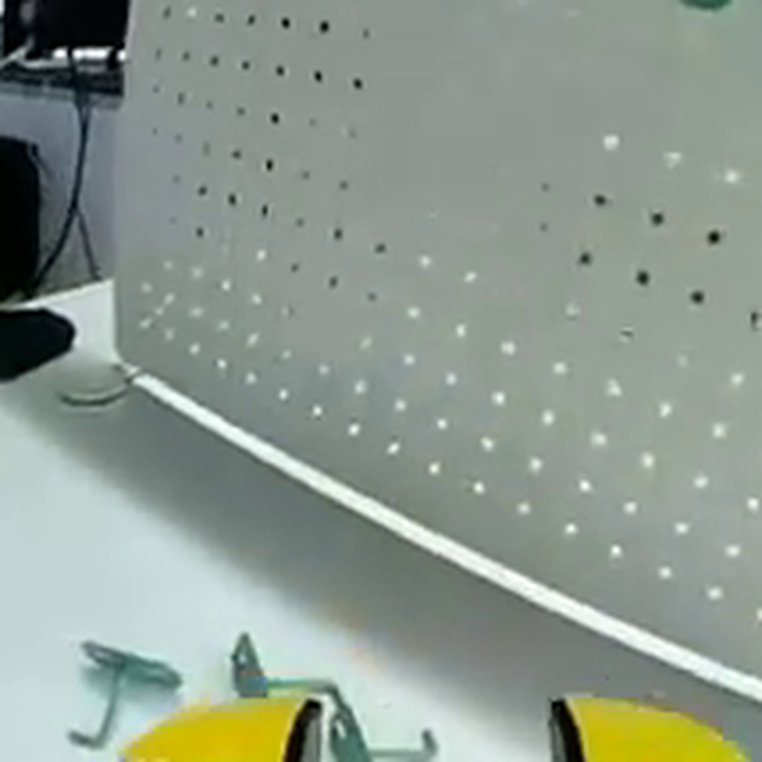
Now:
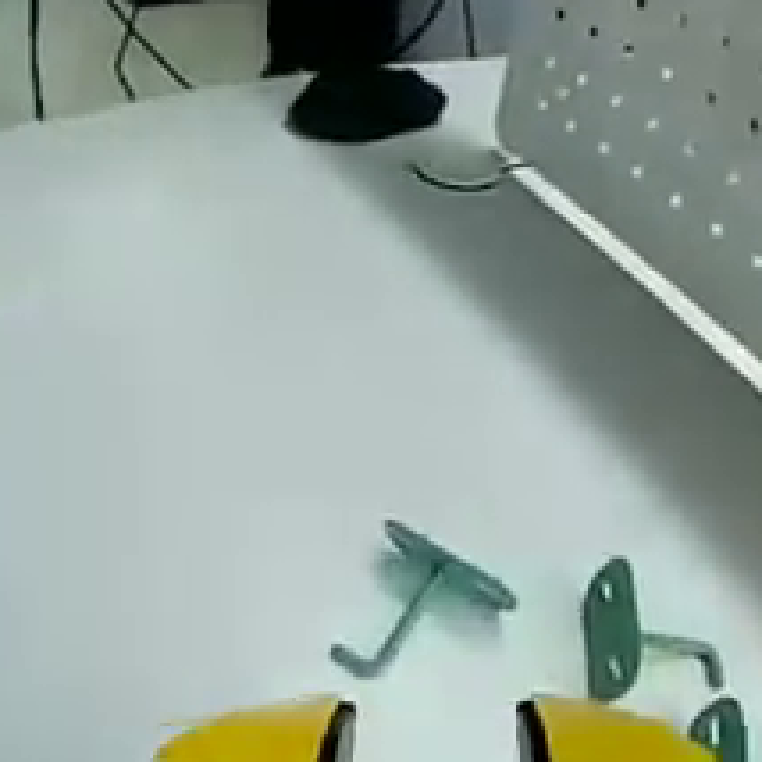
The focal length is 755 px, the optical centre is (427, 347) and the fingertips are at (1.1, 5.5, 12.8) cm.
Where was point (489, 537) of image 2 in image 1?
[155, 638]
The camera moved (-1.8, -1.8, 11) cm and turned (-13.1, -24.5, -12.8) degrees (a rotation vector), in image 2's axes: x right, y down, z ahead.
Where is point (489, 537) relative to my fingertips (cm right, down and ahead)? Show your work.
Same point in image 1: (155, 638)
Lens distortion: too large to triangulate
Estimated depth ≈ 23.4 cm
Right of the camera = (x − centre x) × depth / focal length = (489 − 427) × 23.4 / 755 = 1.9 cm
Down from the camera = (y − centre y) × depth / focal length = (537 − 347) × 23.4 / 755 = 5.9 cm
Offset = (right, down, depth) − fingertips = (1.9, 5.9, 23.4) − (1.1, 5.5, 12.8) = (0.8, 0.4, 10.6) cm
If I closed now, would that point be between the fingertips? no
